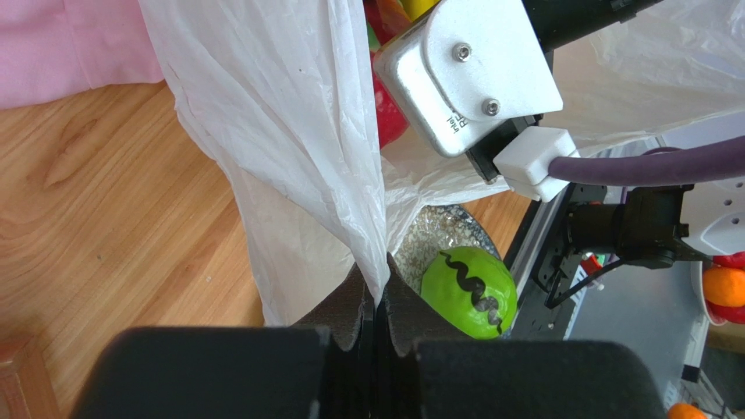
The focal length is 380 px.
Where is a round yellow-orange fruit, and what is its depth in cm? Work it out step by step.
Pixel: (723, 278)
Edges: (723, 267), (723, 305)
Span in pixels = 305 − 267 = 38 px
True span ≈ 7.0 cm
Depth = focal length × true span ÷ span in pixels = 380 × 7.0 ÷ 38 = 70.0 cm
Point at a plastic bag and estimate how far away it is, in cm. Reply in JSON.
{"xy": [265, 60], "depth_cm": 10.8}
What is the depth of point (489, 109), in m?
0.116
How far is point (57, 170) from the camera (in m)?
0.218
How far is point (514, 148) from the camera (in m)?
0.126
